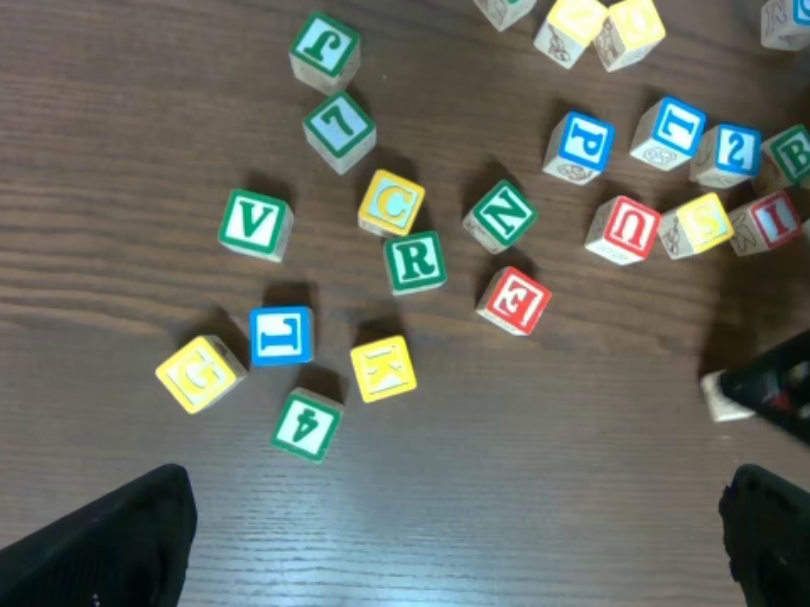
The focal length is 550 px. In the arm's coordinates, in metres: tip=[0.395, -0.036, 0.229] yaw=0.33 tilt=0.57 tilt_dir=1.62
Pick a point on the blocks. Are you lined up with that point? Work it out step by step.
Blocks: pixel (392, 201)
Where the gripper would land: (385, 399)
Offset right in the picture ≈ 0.002 m
Offset up in the picture ≈ 0.109 m
Picture right, in the arm's axes = (cos(yaw), sin(yaw)) = (cos(0.33), sin(0.33)) = (0.946, 0.324)
Picture up, in the arm's axes = (-sin(yaw), cos(yaw)) = (-0.324, 0.946)
Move = offset right * picture right + offset up * picture up = 0.002 * (0.946, 0.324) + 0.109 * (-0.324, 0.946) = (-0.033, 0.104) m
New position = tip + move = (0.395, -0.036) + (-0.033, 0.104) = (0.362, 0.068) m
Distance to move = sqrt((-0.033)^2 + 0.104^2) = 0.109 m
Lined up (within 0.02 m)? 0.109 >= 0.02, so no
